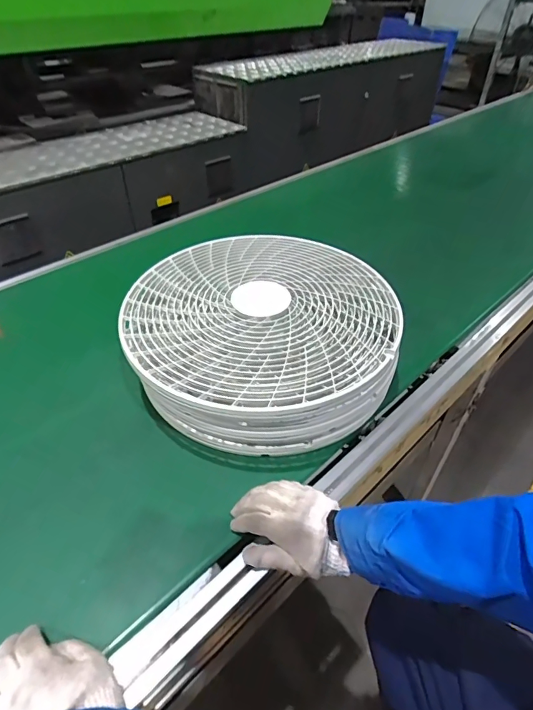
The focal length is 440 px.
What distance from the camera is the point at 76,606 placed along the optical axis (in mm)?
516

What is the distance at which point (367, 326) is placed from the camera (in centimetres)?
69.6

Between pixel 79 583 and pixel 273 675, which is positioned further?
pixel 273 675

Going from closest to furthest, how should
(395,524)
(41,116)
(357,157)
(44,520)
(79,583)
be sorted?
(395,524), (79,583), (44,520), (357,157), (41,116)

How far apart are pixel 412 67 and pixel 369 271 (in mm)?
1839

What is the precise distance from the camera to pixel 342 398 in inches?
23.40

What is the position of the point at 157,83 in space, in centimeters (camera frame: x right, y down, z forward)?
(-59.2, -147.7, 236.5)

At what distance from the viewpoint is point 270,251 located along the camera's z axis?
847 mm

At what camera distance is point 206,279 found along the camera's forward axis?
2.571 feet

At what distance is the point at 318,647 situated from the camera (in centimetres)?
116.0

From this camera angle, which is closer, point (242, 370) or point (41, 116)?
point (242, 370)

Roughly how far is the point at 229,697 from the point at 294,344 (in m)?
0.935

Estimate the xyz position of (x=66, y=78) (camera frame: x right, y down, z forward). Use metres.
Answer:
(-1.024, -1.417, 2.227)

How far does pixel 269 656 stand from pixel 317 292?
0.966m

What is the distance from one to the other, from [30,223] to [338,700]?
1.765 meters

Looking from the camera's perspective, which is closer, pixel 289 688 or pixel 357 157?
pixel 289 688

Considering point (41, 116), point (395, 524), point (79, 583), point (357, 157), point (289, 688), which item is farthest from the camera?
point (41, 116)

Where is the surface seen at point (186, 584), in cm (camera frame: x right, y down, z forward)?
(-9.8, 28.1, 53.2)

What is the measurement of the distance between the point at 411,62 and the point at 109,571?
2.459 meters

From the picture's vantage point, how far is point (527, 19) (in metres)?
1.873

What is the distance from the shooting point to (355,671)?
114.1cm

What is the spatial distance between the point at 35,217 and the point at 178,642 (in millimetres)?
1543

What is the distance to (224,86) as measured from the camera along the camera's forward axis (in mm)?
1993
